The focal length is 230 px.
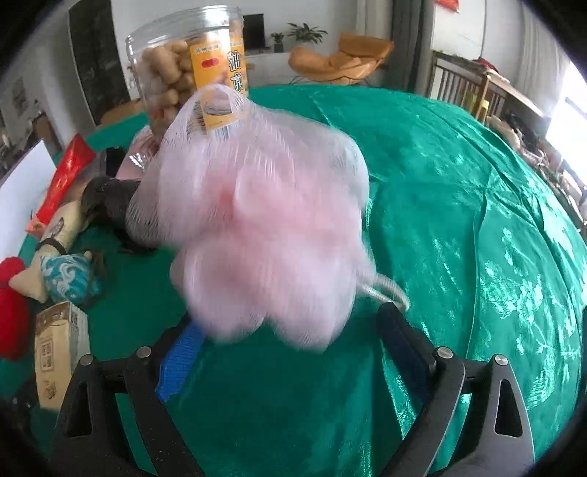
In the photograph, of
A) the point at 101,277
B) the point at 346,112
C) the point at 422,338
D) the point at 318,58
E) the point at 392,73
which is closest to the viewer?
the point at 422,338

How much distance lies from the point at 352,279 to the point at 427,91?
240.1 cm

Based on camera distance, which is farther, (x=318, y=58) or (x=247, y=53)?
(x=247, y=53)

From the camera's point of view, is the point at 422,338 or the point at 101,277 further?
the point at 101,277

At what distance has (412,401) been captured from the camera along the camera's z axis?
0.258 ft

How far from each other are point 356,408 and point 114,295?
0.525 ft

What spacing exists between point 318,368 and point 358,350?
0.071 ft

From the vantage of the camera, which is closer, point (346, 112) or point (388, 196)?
point (388, 196)

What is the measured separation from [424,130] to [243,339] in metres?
0.335

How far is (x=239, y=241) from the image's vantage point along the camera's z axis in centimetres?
7.9

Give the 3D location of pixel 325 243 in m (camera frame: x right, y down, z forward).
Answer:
(0.013, 0.000, 0.088)

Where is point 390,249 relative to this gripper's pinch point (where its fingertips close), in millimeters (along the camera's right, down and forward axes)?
(62, -32, 5)

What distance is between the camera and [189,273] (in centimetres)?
7.4

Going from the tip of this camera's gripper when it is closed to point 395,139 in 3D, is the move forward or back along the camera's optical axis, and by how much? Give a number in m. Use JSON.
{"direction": "forward", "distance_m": 0.099}

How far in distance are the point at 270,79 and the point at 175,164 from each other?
2555mm

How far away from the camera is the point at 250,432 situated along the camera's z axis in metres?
0.075

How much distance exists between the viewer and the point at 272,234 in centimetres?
8.2

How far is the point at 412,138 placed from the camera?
0.769ft

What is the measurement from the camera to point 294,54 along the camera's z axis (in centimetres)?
134.2

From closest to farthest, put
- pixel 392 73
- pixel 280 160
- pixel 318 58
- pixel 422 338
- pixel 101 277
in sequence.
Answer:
pixel 422 338 < pixel 280 160 < pixel 101 277 < pixel 318 58 < pixel 392 73

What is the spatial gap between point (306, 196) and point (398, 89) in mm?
2532

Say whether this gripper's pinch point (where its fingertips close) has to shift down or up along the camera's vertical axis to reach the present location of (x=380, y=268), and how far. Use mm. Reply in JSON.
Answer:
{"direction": "up", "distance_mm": 21}

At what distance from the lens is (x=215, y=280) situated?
7.6 cm

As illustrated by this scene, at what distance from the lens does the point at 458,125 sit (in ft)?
0.950

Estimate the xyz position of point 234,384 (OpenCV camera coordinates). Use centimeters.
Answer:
(-2.7, 6.7, 9.0)

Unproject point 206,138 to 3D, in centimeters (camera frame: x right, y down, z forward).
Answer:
(-4.0, -4.9, 9.3)

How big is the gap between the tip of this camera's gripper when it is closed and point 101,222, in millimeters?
161
